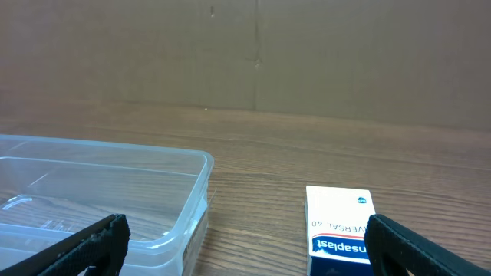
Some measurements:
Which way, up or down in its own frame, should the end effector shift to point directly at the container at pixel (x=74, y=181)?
For pointing at the container at pixel (x=74, y=181), the required vertical shift in the gripper's own frame is down.
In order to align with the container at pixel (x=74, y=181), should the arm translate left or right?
To grasp the container, the jaws have to slide left.
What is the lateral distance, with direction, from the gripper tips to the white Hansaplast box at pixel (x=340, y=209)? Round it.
The lateral move that lines the hand up with the white Hansaplast box is 11 cm to the right.
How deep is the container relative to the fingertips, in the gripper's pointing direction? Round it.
The axial distance from the jaws to the container is 22 cm.
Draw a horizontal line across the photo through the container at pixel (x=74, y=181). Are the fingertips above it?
No.
